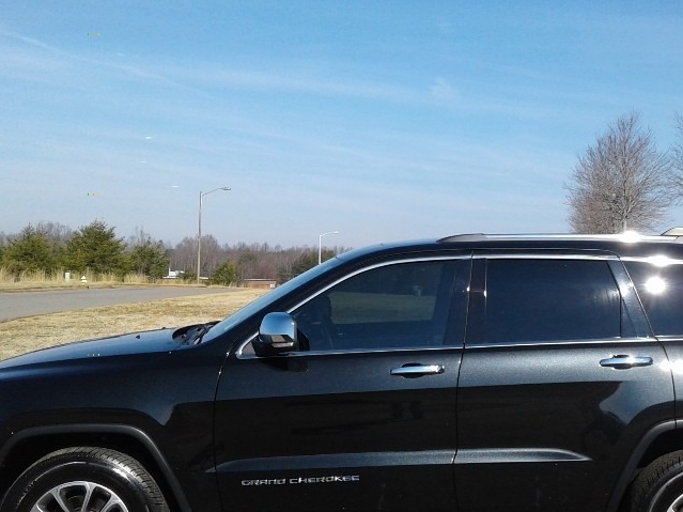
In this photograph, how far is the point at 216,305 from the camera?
28.0m

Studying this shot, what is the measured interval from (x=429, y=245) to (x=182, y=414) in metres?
1.50

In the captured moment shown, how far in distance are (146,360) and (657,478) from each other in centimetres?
253

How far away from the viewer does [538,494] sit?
425 centimetres

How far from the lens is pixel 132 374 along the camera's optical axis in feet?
14.6

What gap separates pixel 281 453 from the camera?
4325 millimetres

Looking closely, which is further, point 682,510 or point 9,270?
point 9,270

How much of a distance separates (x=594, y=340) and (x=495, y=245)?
709 mm

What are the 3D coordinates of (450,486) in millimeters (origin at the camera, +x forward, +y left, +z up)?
(4258, -518, -1094)

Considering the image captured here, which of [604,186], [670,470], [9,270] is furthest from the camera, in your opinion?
[9,270]

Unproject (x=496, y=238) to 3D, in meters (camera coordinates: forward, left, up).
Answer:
(4.78, -0.83, 0.09)

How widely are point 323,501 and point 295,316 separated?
3.02 ft

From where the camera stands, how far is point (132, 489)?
4.34m

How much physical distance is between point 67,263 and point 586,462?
188 feet

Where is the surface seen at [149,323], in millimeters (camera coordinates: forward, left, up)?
(19630, 4071, -1429)

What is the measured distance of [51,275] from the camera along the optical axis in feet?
175

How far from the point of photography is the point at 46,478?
4399 millimetres

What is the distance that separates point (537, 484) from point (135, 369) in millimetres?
2014

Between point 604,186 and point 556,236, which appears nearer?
point 556,236

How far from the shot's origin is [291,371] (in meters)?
4.38

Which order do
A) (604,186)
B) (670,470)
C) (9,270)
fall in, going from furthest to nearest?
(9,270)
(604,186)
(670,470)

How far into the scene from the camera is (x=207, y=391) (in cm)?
438
